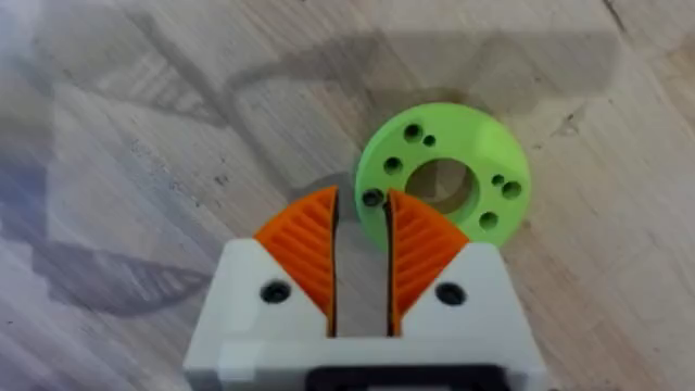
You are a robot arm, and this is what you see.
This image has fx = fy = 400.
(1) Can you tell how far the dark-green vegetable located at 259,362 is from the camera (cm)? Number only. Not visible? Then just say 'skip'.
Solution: skip
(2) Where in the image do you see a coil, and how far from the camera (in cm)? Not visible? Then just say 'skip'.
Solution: skip
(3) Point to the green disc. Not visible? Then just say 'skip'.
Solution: 451,185
